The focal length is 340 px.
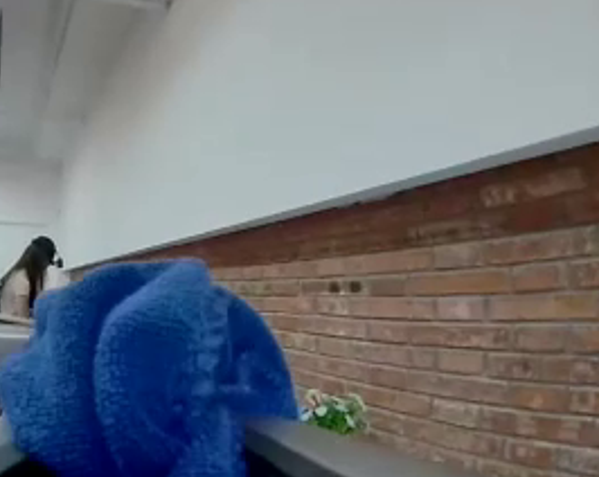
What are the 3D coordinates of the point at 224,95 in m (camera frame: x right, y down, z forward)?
(-0.257, -0.545, 1.233)

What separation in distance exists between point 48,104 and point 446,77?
3.589 m

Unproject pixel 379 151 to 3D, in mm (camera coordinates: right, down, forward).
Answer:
(185, -191, 806)

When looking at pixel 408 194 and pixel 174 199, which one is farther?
pixel 174 199

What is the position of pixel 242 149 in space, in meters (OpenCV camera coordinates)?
(-0.183, -0.305, 1.151)

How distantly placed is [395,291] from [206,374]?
886 millimetres

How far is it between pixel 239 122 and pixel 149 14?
137.0cm

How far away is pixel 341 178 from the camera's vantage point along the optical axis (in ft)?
2.885

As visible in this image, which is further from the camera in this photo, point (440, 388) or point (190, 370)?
point (440, 388)

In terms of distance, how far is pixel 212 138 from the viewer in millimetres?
1279

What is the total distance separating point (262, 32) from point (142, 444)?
1259 millimetres

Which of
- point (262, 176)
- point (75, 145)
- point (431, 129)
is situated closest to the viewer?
point (431, 129)

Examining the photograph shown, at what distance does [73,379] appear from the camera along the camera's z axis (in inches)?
2.44

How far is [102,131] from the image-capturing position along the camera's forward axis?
8.147ft

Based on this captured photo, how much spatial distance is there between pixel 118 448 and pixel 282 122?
103.3 cm

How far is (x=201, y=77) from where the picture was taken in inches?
53.11

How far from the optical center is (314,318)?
1.092 metres

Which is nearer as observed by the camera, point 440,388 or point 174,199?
point 440,388

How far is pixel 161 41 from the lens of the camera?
1.667 m

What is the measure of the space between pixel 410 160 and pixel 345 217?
31.2 cm

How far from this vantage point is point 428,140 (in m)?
0.729

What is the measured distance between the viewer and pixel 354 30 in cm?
83.7

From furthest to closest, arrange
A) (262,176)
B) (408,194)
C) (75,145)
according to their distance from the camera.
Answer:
(75,145) → (262,176) → (408,194)
